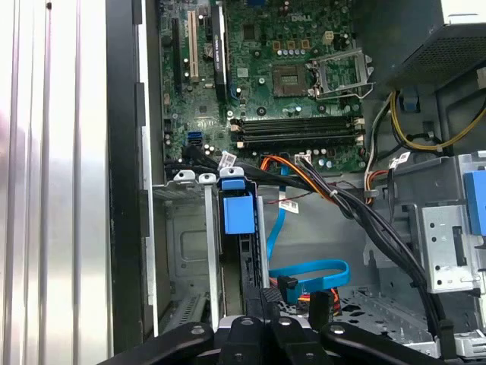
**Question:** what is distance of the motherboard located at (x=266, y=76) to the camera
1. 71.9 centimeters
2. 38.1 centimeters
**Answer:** 2. 38.1 centimeters

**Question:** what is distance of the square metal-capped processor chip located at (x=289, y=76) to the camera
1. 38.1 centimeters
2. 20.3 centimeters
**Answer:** 1. 38.1 centimeters

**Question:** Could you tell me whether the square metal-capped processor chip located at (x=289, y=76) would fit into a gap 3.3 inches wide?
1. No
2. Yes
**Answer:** 2. Yes

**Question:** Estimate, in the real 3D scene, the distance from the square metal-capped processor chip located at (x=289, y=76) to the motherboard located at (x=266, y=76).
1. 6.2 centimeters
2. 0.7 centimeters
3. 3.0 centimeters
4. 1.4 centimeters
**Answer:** 3. 3.0 centimeters

